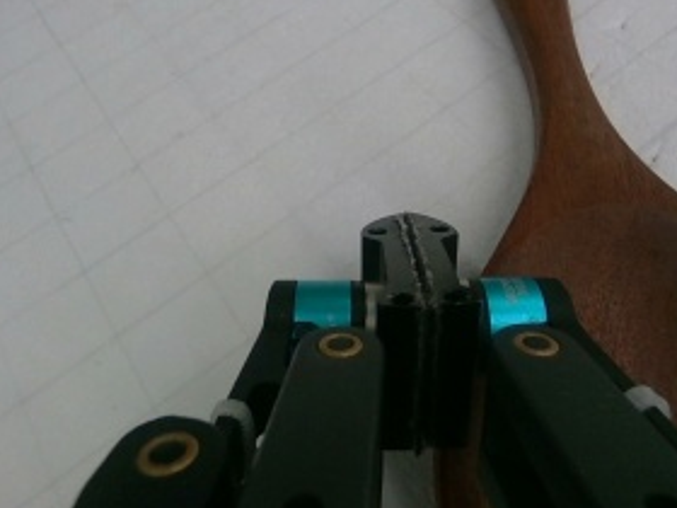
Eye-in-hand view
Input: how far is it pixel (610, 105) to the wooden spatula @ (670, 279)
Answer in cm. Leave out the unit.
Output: 5.9
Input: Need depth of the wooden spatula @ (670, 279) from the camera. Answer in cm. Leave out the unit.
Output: 8.5
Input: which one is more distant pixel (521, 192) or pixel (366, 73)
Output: pixel (366, 73)
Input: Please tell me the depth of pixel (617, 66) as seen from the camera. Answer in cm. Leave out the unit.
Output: 13.0
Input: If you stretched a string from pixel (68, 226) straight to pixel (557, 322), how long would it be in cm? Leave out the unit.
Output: 11.6
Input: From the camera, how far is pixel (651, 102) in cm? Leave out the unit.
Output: 12.4
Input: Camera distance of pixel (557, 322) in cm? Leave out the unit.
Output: 7.2
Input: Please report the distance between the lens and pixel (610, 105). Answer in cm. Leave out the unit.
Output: 12.6
